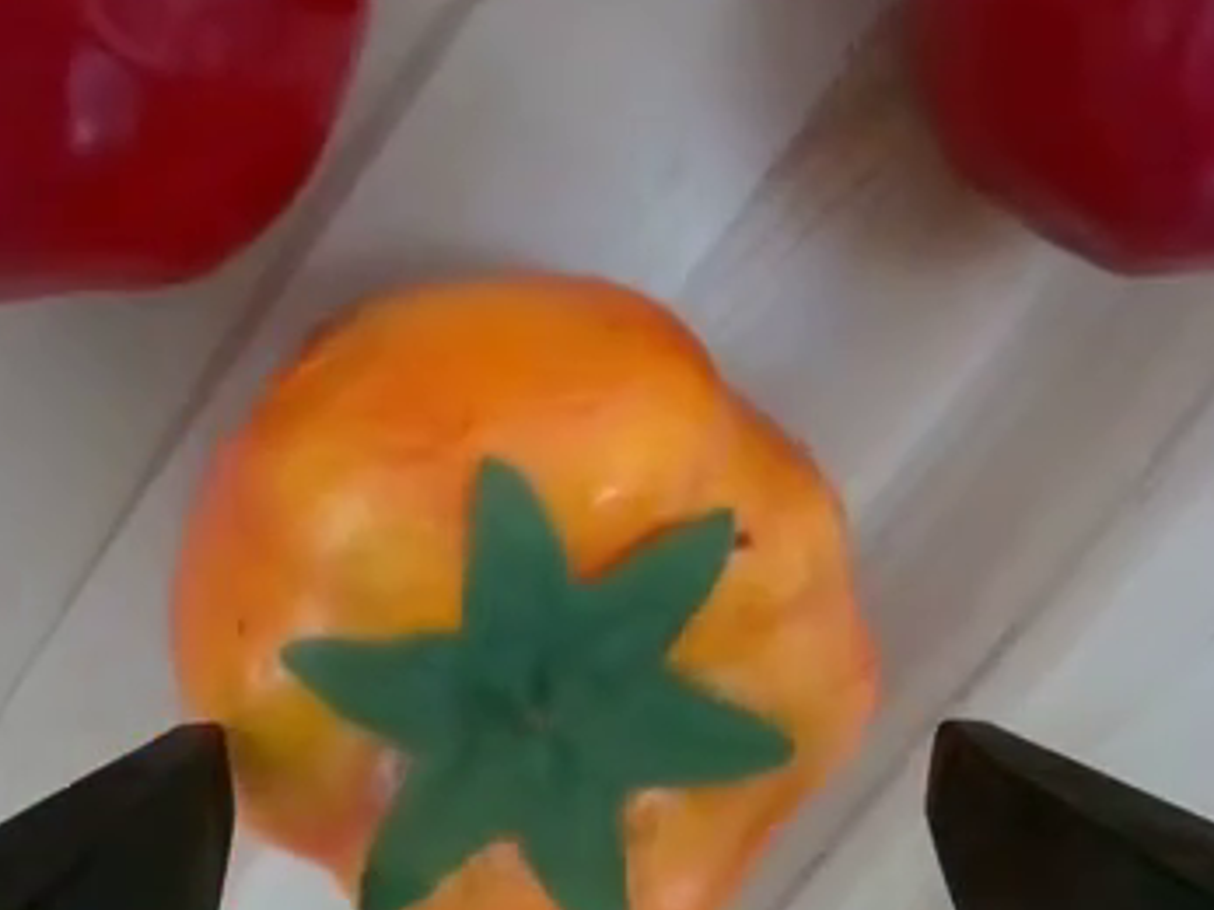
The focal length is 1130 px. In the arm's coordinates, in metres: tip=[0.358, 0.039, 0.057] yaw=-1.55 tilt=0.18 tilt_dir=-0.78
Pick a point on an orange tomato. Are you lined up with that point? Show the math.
Orange tomato: pixel (530, 614)
Going straight down, the gripper lands at: (585, 779)
Gap right in the picture ≈ -0.006 m
Gap up in the picture ≈ 0.017 m
Picture right, in the arm's axes = (cos(yaw), sin(yaw)) = (cos(-1.55), sin(-1.55)) = (0.021, -1.000)
Picture up, in the arm's axes = (-sin(yaw), cos(yaw)) = (1.000, 0.021)
Move = gap right × picture right + gap up × picture up = -0.006 × (0.021, -1.000) + 0.017 × (1.000, 0.021) = (0.017, 0.006) m
Goal = tip + move = (0.358, 0.039) + (0.017, 0.006) = (0.375, 0.045) m
Length of the move = √(0.017² + 0.006²) = 0.018 m
Lined up (within 0.02 m)? 0.018 < 0.02, so yes
